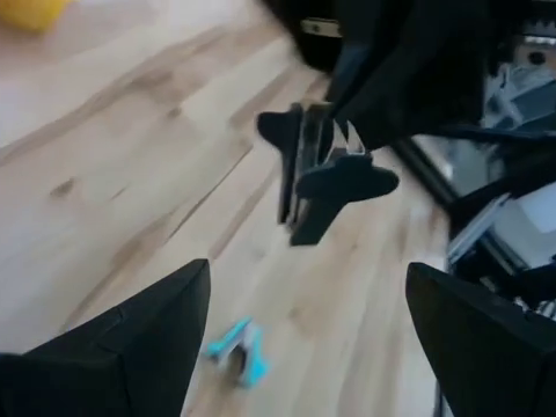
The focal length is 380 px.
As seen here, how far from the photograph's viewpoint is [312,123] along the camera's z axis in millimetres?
143

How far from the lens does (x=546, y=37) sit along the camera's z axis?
0.138m

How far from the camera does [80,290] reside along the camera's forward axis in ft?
0.838

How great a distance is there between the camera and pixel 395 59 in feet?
0.495

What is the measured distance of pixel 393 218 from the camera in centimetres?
57.9

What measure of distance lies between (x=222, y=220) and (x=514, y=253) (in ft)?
2.402

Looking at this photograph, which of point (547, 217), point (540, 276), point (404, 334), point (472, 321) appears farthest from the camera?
point (547, 217)

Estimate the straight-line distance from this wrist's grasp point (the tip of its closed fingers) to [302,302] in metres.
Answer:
0.282

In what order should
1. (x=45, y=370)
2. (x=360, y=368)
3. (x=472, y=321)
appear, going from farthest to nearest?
1. (x=360, y=368)
2. (x=472, y=321)
3. (x=45, y=370)

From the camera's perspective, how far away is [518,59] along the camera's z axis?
0.145m

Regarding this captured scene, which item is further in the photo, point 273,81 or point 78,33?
point 273,81

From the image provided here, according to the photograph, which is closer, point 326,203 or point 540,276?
point 326,203

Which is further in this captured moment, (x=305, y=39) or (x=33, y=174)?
(x=33, y=174)

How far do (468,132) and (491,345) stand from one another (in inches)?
25.30

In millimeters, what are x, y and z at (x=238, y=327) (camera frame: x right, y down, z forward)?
(-34, 100, 314)

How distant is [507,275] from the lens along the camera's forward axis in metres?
0.750

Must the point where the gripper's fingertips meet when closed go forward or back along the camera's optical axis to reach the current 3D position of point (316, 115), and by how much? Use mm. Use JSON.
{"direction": "forward", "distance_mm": 35}

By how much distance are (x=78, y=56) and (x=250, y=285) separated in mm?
262

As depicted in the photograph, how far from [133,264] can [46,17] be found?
21.6 centimetres

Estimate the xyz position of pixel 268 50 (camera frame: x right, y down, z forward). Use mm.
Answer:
(-15, -235, 559)

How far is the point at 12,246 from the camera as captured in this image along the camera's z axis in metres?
0.241

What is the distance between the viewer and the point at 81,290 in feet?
0.839

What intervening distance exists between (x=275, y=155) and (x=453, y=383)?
1.278ft

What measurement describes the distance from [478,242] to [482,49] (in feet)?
2.251

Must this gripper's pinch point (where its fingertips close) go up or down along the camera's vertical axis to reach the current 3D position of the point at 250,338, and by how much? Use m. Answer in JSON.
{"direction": "down", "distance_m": 0.088}

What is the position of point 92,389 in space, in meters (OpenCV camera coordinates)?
(-0.026, 0.025, 0.051)

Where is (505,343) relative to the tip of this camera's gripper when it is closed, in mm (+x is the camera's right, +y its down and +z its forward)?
(32, 4, -43)
